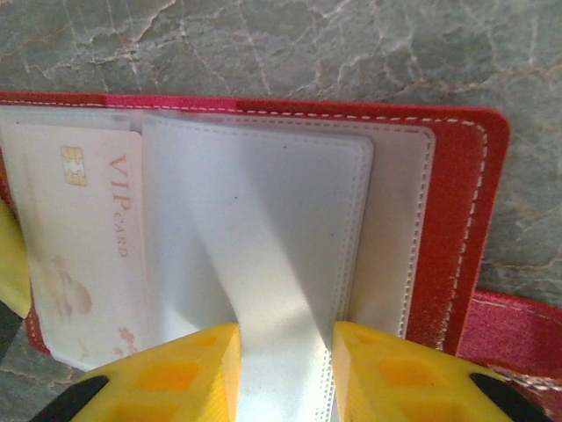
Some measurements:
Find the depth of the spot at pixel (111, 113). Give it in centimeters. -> Roughly 9.6 cm.
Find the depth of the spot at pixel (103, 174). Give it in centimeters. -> Roughly 10.1 cm.
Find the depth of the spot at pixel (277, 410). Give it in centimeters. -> Roughly 10.0 cm.
